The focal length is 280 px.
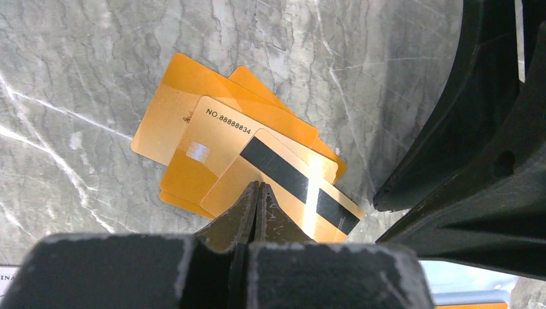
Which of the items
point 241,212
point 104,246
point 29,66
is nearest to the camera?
point 104,246

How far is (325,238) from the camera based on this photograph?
17.0cm

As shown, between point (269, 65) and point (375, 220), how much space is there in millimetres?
118

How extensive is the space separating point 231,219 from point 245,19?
0.099 metres

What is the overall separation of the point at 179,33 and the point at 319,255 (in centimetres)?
13.2

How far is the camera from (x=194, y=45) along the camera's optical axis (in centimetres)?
13.5

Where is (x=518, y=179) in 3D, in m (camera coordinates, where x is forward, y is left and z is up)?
(0.094, -0.084, -0.008)

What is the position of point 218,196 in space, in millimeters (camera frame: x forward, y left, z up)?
(152, 29, -22)

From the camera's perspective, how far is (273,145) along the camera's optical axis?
0.498 feet

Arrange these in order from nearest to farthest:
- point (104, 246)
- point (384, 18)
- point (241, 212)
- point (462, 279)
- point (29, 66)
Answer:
point (104, 246) → point (241, 212) → point (29, 66) → point (384, 18) → point (462, 279)

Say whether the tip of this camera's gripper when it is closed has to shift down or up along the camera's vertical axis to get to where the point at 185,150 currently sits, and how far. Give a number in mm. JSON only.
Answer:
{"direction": "up", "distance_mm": 20}

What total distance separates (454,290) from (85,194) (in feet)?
0.818

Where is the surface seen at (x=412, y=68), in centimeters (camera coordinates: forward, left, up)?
(16.2, -8.2, 5.1)

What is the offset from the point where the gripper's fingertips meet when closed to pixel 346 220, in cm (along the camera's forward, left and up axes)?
(2.2, -5.2, -2.2)

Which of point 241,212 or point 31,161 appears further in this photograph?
point 31,161

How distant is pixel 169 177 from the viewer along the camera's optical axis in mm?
145

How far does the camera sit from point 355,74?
155 mm

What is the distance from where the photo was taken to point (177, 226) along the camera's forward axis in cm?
15.3

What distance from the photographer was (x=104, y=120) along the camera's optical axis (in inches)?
5.27

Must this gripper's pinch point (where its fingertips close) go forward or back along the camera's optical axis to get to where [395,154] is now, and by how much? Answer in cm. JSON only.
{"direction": "forward", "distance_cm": 2.3}

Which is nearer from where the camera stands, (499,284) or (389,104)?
(389,104)

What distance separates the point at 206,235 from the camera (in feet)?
0.256

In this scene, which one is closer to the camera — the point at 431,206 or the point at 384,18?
the point at 431,206

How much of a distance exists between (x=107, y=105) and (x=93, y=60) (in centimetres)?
2.1

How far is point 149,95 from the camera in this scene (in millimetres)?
136

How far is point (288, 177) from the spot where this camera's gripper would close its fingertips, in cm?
1.8
